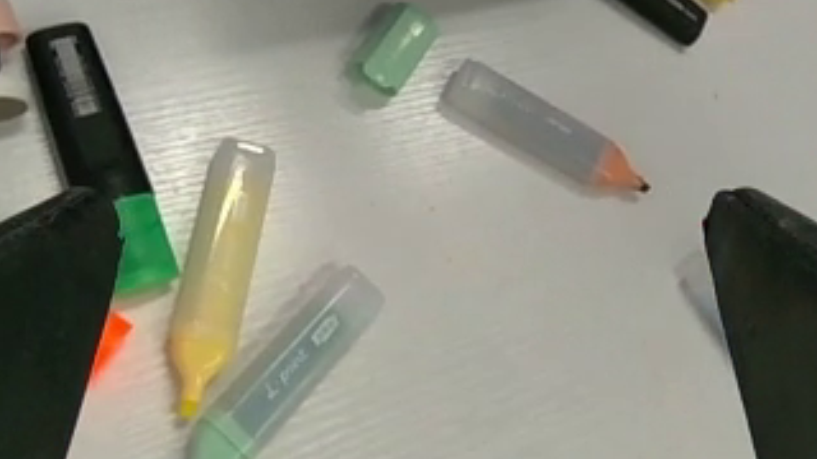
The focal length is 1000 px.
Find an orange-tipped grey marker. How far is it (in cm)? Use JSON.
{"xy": [537, 126], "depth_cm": 44.2}
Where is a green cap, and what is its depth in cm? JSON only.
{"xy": [391, 44], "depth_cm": 42.1}
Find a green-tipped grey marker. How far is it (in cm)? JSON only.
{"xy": [277, 371], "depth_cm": 35.7}
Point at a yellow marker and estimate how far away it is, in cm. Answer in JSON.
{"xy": [218, 269], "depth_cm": 36.2}
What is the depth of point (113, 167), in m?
0.356
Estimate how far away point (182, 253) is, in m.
0.368
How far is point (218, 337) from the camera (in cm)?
35.4
